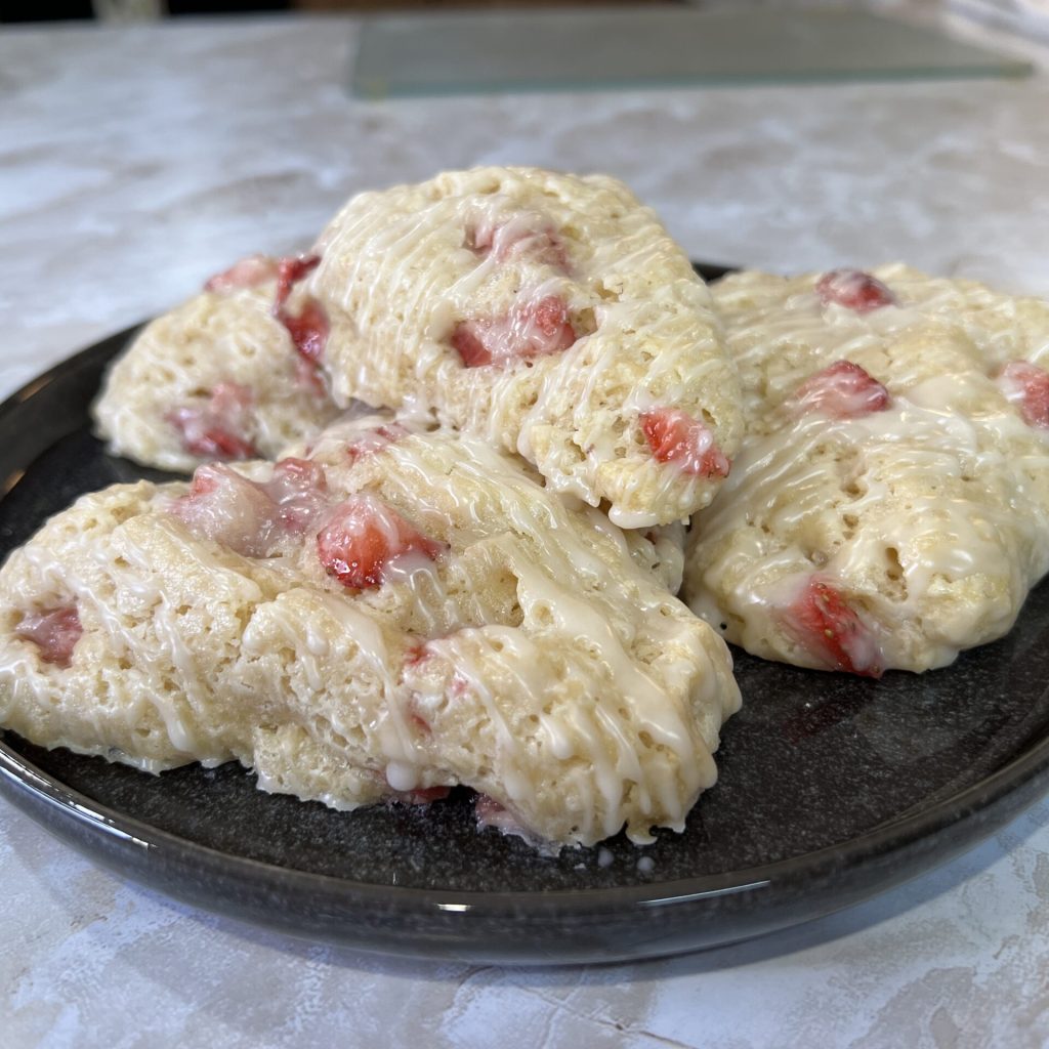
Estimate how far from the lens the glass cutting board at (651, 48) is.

34.1 inches

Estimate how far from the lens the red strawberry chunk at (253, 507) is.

13.8 inches

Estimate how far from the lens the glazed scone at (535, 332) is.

14.2 inches

